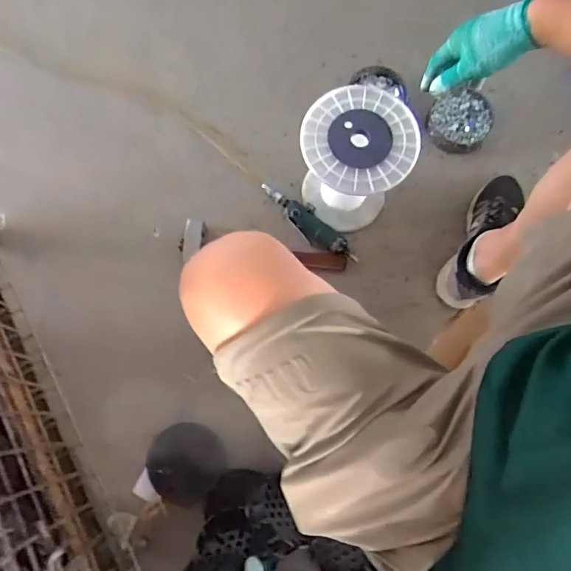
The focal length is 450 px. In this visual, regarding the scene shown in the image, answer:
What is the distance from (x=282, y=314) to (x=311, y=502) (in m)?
0.184

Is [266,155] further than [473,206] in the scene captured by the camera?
Yes

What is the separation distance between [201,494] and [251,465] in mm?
104

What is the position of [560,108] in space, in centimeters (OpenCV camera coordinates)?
(54.8, -35.4, 88.9)

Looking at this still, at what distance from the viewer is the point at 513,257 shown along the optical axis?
72.1 cm

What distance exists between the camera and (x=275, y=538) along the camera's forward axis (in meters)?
0.689

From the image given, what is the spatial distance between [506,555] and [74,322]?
0.816 meters

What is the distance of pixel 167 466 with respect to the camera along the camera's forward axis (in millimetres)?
794

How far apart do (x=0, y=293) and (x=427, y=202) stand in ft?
2.692

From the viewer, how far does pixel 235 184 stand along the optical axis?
0.929 meters

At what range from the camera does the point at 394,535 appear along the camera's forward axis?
414 mm

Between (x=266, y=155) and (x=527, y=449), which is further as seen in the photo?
(x=266, y=155)

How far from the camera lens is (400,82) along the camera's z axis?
0.954 m

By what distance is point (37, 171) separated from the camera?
101.4 centimetres

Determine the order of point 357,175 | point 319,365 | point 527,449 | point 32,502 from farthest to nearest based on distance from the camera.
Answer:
1. point 357,175
2. point 32,502
3. point 319,365
4. point 527,449

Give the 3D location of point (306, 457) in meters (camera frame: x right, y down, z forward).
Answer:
(0.019, 0.155, 0.403)

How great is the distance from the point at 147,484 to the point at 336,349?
0.588 m

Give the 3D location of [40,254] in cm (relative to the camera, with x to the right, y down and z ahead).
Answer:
(-50.0, -6.2, 90.9)

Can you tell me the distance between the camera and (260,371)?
381 mm

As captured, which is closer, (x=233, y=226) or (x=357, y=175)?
(x=357, y=175)

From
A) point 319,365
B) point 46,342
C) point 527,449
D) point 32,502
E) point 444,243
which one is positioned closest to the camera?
point 527,449

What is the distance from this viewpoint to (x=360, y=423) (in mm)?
395

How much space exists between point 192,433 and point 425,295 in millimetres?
518
